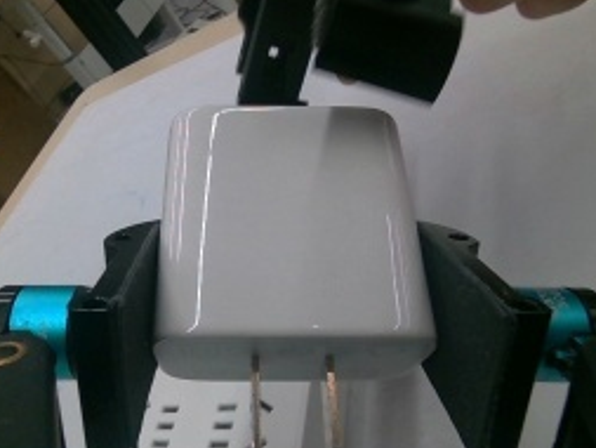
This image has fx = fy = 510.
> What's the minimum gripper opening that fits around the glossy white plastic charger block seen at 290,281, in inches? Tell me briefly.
Something like 2 inches.
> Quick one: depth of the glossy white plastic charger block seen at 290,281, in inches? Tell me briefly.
3 inches, roughly.
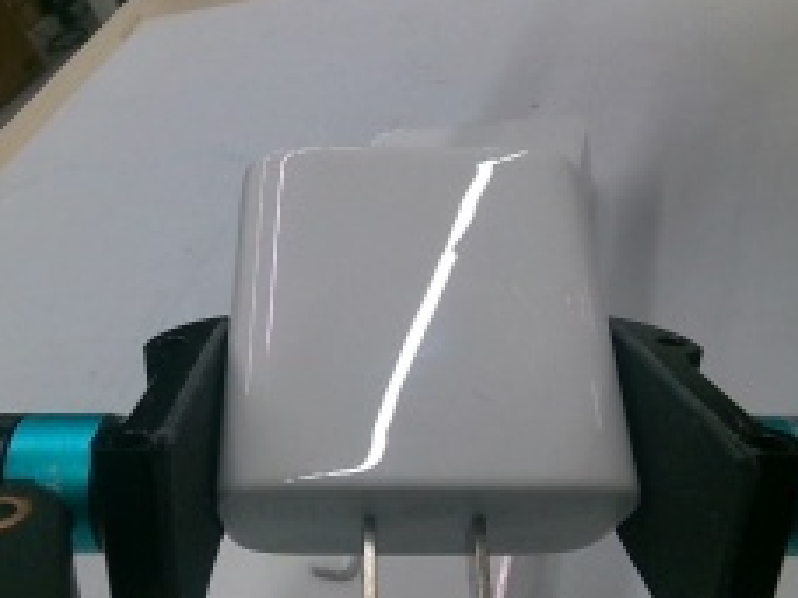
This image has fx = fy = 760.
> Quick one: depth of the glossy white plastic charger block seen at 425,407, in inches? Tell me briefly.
3 inches, roughly.
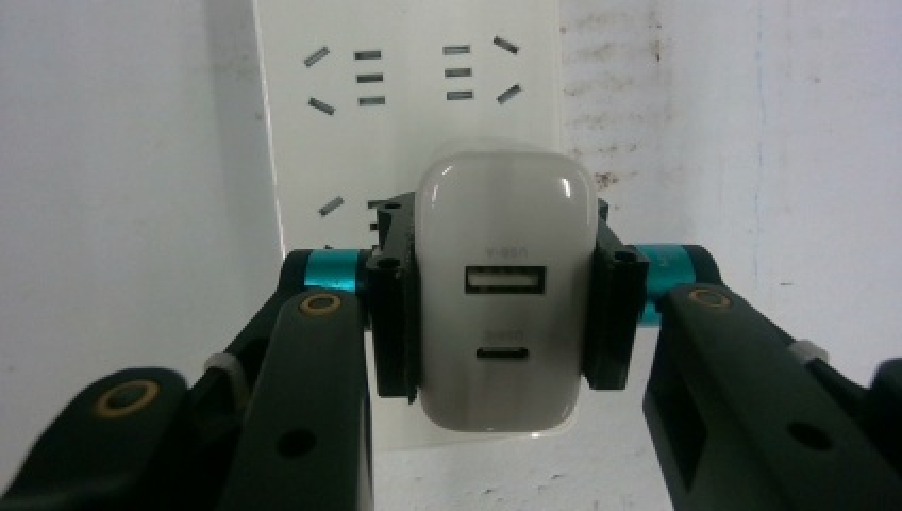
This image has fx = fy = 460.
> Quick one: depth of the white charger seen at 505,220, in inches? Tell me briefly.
3 inches, roughly.
